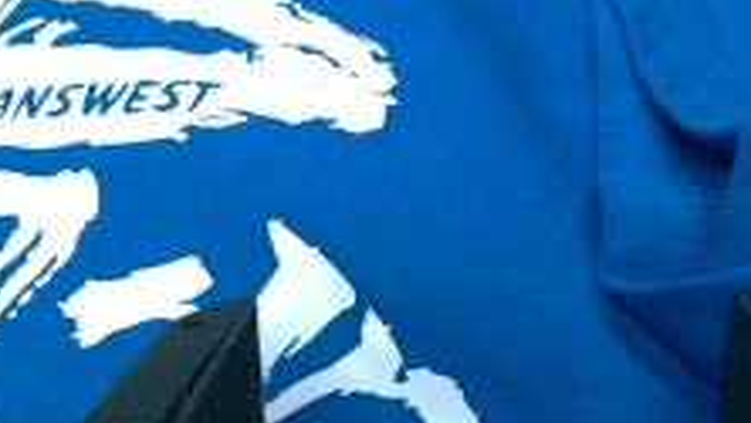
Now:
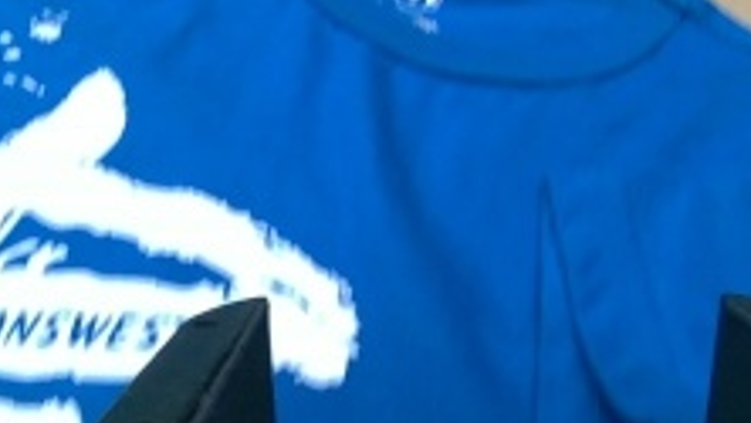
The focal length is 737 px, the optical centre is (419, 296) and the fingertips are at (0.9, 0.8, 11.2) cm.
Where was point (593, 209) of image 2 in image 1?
out of view
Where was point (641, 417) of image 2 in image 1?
[715, 132]
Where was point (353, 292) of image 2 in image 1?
[387, 53]
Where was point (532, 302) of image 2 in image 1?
[585, 51]
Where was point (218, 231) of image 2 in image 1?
[238, 4]
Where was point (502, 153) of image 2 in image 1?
out of view
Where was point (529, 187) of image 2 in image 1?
out of view
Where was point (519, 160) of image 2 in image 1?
out of view
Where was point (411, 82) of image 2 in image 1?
out of view
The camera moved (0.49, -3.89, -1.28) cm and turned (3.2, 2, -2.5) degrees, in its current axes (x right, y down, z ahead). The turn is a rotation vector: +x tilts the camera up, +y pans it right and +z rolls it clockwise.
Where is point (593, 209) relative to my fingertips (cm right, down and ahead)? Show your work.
Same point in image 1: out of view, so can't triangulate
Depth by eye ~ 17.4 cm
Right of the camera = (x - centre x) * depth / focal length = (593 - 419) * 17.4 / 737 = 4.1 cm
Down from the camera = (y - centre y) * depth / focal length = (209 - 296) * 17.4 / 737 = -2.1 cm
From the fingertips = (right, down, depth) - fingertips = (4.1, -2.1, 17.4) - (0.9, 0.8, 11.2) = (3.2, -2.9, 6.2) cm
Would closing now pinch that exact spot? no
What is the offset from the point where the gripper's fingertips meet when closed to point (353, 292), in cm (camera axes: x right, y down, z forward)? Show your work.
Same point in image 1: (387, 53)
Lens distortion: small
Without the rotation = (387, 53) rotated by (-3.2, -2, 2.5) degrees = (372, 96)
Parallax in y = 96 - 292 = -196 px
Pixels from centre = 96 - 296 = -200 px
Depth = (focal length * move down - pixels from centre * move ahead) / parallax = (737 * (-3.89) - (-200) * (-1.28)) / (-196) = (-2866.93 - 256) / (-196) = -3122.93 / (-196) = 15.9 cm
Right of the camera = (x - centre x) * depth / focal length = (353 - 419) * 15.9 / 737 = -1.4 cm
Down from the camera = (y - centre y) * depth / focal length = (292 - 296) * 15.9 / 737 = -0.1 cm
From the fingertips = (right, down, depth) - fingertips = (-1.4, -0.1, 15.9) - (0.9, 0.8, 11.2) = (-2.3, -0.9, 4.7) cm
Would closing now pinch that exact spot? no
